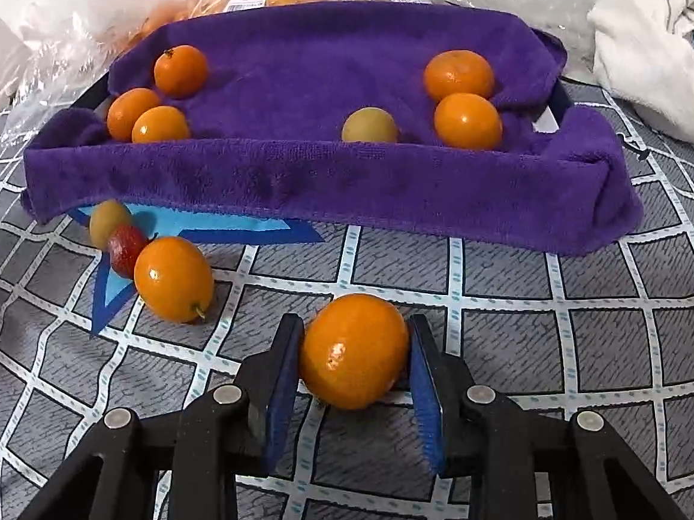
**Which of the orange @ [354, 349] or the yellow-brown round fruit @ [111, 214] could be slid right, as the camera sees it, without getting any closer to the other?
A: the orange B: the yellow-brown round fruit**
A

**If a laser dot intended for the orange @ [354, 349] fell on the yellow-brown round fruit @ [111, 214], would the dot be off to the right or left of where it should be?
A: left B: right**
A

